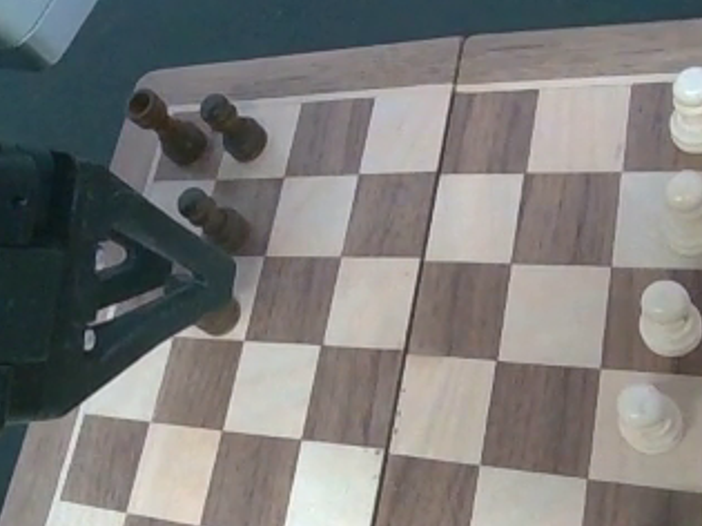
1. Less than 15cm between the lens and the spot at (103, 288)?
No.
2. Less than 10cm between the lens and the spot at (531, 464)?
No.
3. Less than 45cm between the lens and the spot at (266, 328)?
Yes.
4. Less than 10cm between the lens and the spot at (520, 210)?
No.
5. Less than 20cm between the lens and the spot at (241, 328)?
No.
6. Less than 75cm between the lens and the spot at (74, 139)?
Yes.
